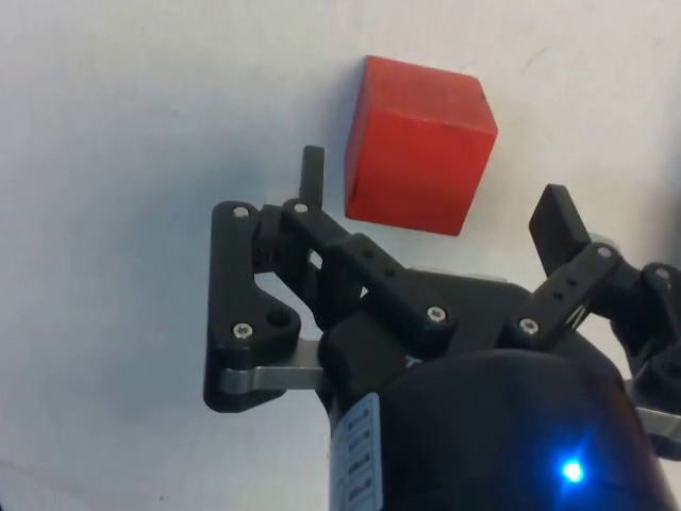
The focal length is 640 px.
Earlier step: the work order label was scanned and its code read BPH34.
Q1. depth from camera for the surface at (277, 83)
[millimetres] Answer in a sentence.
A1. The distance from the camera to the surface at (277, 83) is 281 mm.

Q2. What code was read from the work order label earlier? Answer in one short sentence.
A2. The work order code was BPH34.

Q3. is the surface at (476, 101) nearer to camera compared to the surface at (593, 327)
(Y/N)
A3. Y

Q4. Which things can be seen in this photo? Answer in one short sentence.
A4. A red block and a black robot gripper with a glowing blue light are in view over a pale surface.

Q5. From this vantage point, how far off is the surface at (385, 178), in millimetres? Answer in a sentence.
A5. From the lens, the surface at (385, 178) is about 256 mm away.

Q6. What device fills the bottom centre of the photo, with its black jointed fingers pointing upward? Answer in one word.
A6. Gripper

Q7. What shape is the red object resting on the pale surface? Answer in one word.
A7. Cube

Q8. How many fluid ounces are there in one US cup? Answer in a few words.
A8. 8 fluid ounces

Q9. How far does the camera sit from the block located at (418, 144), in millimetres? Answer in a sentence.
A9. As far as I can tell, the block located at (418, 144) is 246 mm from the camera.

